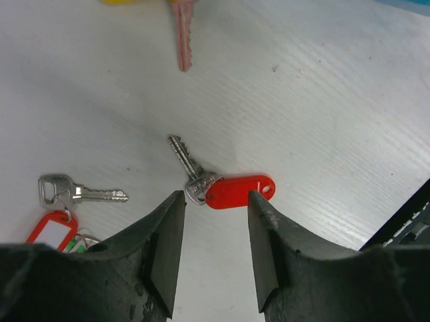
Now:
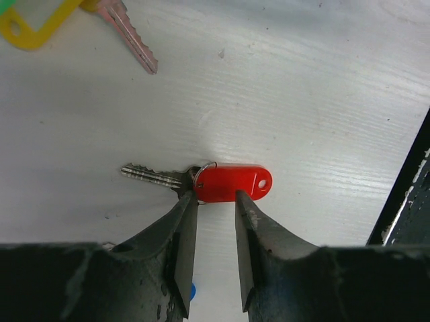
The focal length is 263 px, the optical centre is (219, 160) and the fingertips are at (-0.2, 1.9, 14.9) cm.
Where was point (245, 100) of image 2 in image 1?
[279, 113]
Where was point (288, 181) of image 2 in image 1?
[289, 195]
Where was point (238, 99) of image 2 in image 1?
[273, 110]
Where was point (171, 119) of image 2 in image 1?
[213, 107]
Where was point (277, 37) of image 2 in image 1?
[325, 71]
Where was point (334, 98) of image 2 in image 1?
[353, 138]
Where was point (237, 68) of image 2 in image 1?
[283, 84]
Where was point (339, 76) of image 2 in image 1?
[364, 122]
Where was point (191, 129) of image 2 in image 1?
[225, 120]
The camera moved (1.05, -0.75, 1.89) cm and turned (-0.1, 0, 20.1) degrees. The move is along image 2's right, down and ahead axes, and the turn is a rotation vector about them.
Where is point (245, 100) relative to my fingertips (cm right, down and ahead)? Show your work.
Same point in image 1: (279, 113)
Lens distortion: small
Without the rotation = (279, 113) rotated by (0.1, 0, -20.1) degrees = (259, 95)
Disparity in x = 259 - 245 = 14 px
Pixels from centre = 259 - 219 = 40 px
Depth = (focal length · move right - pixels from centre · move ahead) / disparity = (263 · 1.05 - 40 · 1.89) / 14 = (276.15 - 75.6) / 14 = 200.55 / 14 = 14.3 cm
Right of the camera = (x - centre x) · depth / focal length = (245 - 219) · 14.3 / 263 = 1.4 cm
Down from the camera = (y - centre y) · depth / focal length = (100 - 160) · 14.3 / 263 = -3.3 cm
From the fingertips = (right, down, depth) - fingertips = (1.4, -3.3, 14.3) - (-0.2, 1.9, 14.9) = (1.6, -5.2, -0.6) cm
Between the fingers? no
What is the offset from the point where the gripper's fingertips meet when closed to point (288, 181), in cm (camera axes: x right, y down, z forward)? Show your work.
Same point in image 1: (289, 195)
Lens distortion: small
Without the rotation = (289, 195) rotated by (0.1, 0, -20.1) degrees = (297, 168)
Disparity in y = 168 - 181 = -13 px
Pixels from centre = 168 - 160 = 8 px
Depth = (focal length · move down - pixels from centre · move ahead) / disparity = (263 · (-0.75) - 8 · 1.89) / (-13) = (-197.25 - 15.12) / (-13) = -212.37 / (-13) = 16.3 cm
Right of the camera = (x - centre x) · depth / focal length = (288 - 219) · 16.3 / 263 = 4.3 cm
Down from the camera = (y - centre y) · depth / focal length = (181 - 160) · 16.3 / 263 = 1.3 cm
From the fingertips = (right, down, depth) - fingertips = (4.3, 1.3, 16.3) - (-0.2, 1.9, 14.9) = (4.5, -0.6, 1.4) cm
Between the fingers? maybe
